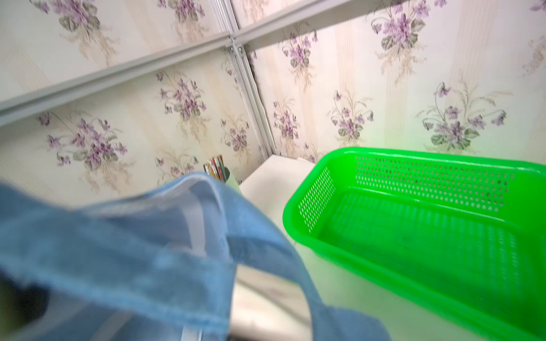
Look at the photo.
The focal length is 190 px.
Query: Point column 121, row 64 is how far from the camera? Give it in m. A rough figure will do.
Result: 0.40 meters
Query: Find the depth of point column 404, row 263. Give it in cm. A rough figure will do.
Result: 32 centimeters
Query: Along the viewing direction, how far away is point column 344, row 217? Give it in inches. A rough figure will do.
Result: 17 inches
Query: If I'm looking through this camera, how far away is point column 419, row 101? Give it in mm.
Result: 390 millimeters
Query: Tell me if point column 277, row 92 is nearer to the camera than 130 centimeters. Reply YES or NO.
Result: YES
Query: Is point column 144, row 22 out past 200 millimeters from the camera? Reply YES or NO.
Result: YES
